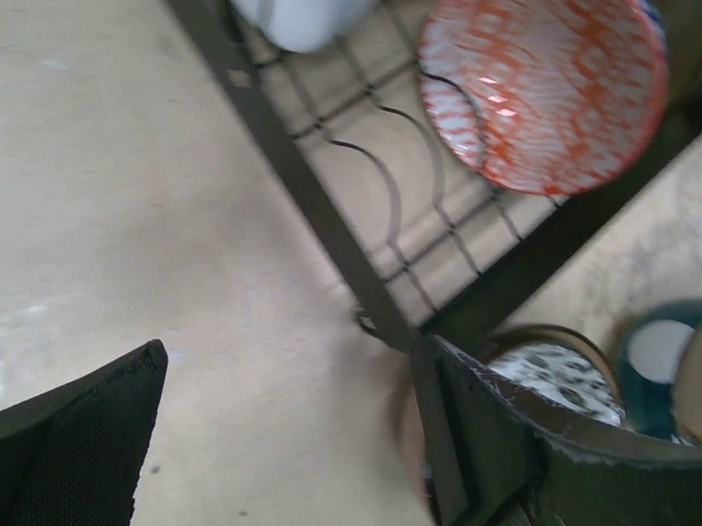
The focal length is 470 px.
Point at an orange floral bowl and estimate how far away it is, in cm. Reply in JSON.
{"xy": [552, 63], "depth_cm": 25.4}
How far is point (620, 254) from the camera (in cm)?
34.7
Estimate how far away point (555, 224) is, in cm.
27.7
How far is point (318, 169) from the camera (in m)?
0.262
